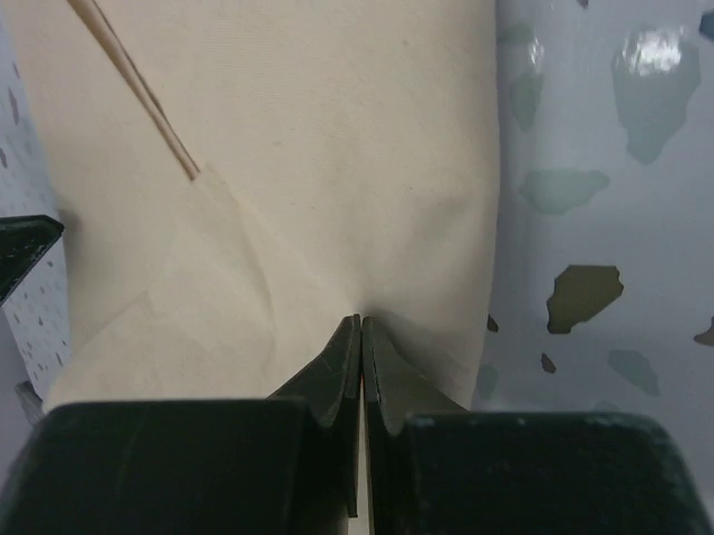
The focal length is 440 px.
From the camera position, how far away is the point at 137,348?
24.0 cm

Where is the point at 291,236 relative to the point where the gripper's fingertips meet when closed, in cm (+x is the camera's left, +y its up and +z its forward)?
(2.7, 3.2, 1.9)

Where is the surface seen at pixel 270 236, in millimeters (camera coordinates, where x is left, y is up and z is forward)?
(38, 15, 176)

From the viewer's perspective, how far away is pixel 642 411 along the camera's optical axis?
0.115 meters

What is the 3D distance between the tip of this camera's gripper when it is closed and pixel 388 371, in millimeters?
55

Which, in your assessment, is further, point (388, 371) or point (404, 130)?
point (404, 130)

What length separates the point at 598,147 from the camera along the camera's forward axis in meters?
0.101

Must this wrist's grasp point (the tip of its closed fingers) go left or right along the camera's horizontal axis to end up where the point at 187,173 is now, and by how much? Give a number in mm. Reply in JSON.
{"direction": "left", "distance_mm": 79}

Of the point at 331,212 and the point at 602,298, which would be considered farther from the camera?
the point at 331,212

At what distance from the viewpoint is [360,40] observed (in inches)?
5.06

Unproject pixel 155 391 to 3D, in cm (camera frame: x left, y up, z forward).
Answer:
(11.1, -6.2, 23.0)

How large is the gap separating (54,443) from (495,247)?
112mm

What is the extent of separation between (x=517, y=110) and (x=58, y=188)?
265 millimetres

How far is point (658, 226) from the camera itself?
0.099 m

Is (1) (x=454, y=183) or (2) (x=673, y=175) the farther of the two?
(1) (x=454, y=183)

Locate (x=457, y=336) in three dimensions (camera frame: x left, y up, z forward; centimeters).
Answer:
(-2.9, -2.0, 14.0)

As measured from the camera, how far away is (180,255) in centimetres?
21.6

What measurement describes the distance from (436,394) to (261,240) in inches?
4.60

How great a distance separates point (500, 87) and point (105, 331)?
255mm

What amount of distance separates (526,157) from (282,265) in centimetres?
10.1

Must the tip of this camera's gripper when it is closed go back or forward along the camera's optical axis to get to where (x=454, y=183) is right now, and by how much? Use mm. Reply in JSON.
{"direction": "back", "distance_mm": 26}

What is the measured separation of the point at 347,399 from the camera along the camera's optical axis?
0.079 meters

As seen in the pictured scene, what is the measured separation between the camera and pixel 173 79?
0.185 metres

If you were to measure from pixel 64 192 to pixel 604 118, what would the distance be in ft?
0.919

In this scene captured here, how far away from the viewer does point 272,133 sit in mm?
162

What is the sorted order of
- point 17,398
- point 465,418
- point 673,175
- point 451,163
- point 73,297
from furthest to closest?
point 17,398, point 73,297, point 451,163, point 673,175, point 465,418

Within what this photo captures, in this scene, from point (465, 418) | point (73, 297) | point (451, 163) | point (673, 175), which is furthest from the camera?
point (73, 297)
